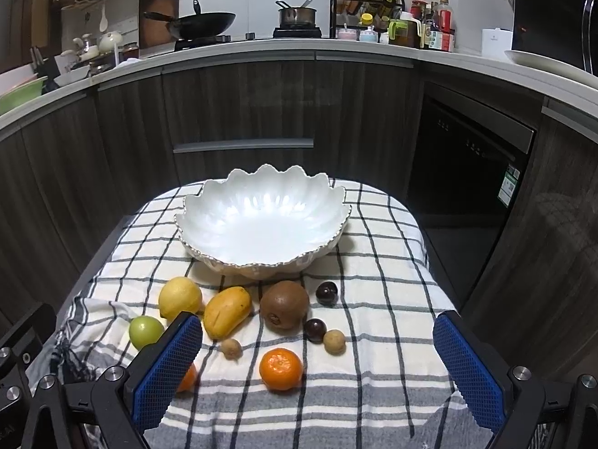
An arm moving in from the image's right side grabs the first object it reaches horizontally. Which is it, the lemon at <180, 294> or the brown kiwi at <286, 302>?
Answer: the brown kiwi
Pushing the lemon at <180, 294> from its left side in the image, would it travel toward the edge or the middle of the photo?
Answer: the middle
In a re-render with exponential distance fog, which would show stronger contrast, the wok at <200, 24> or the lemon at <180, 294>?
Answer: the lemon
